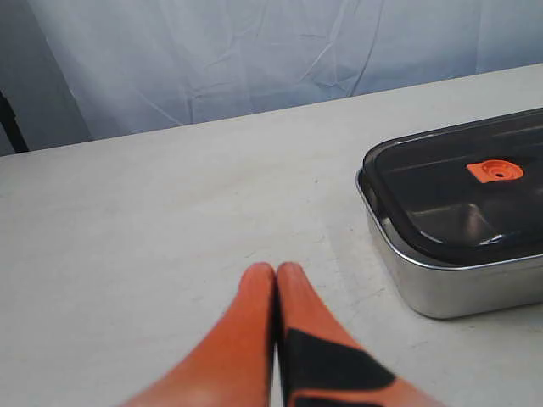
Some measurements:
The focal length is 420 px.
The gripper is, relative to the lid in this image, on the left.
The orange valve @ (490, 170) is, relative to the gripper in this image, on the right.
